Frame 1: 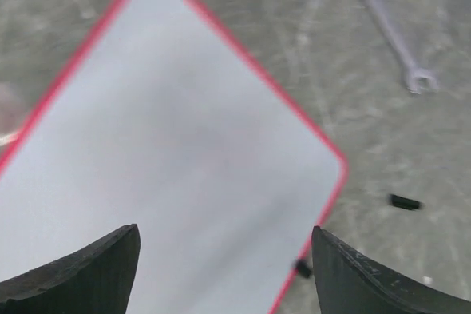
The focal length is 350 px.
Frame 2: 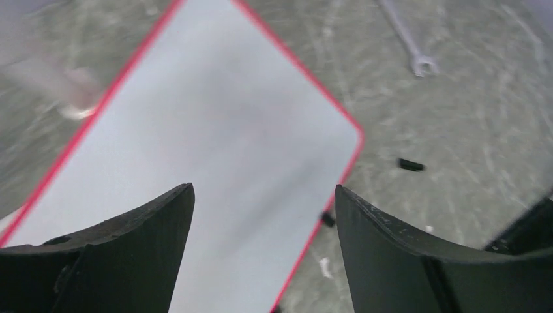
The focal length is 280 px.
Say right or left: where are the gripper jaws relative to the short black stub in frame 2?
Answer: left
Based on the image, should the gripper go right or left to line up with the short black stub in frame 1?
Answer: right
